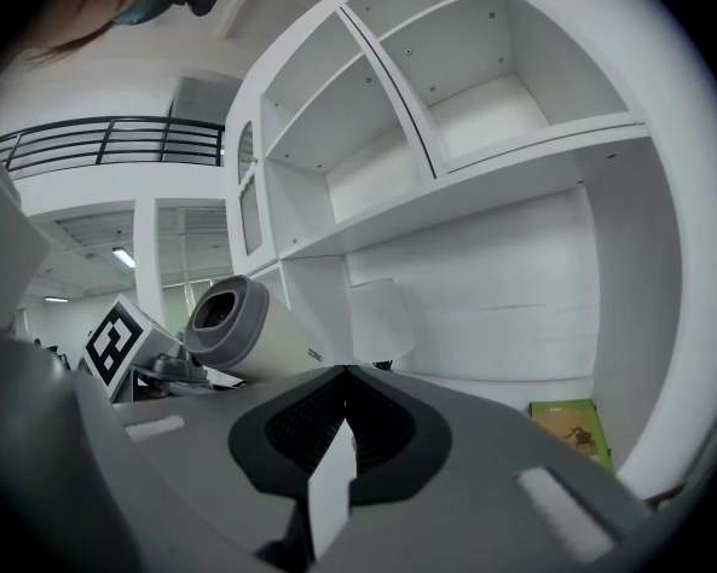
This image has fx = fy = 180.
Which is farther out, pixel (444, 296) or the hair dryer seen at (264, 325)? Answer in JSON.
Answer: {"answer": "pixel (444, 296)"}
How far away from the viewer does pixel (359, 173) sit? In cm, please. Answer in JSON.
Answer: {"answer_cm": 52.2}
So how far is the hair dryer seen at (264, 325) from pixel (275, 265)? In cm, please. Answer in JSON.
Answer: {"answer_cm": 41.2}
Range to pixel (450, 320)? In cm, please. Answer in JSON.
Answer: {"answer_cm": 45.1}
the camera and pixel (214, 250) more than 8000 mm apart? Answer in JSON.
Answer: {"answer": false}
